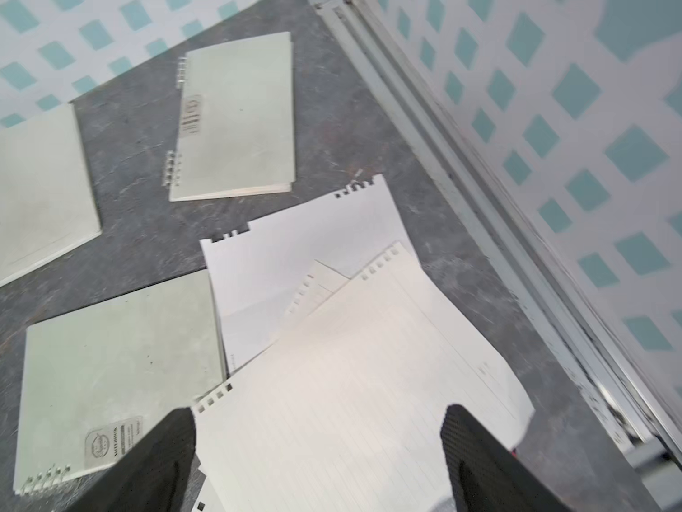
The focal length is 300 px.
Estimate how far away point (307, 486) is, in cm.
23.9
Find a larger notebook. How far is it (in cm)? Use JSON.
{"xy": [123, 360], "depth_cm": 25.7}
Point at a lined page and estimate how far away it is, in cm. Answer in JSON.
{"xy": [328, 460], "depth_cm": 24.5}
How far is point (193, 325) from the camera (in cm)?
26.2
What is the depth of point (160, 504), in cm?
8.1
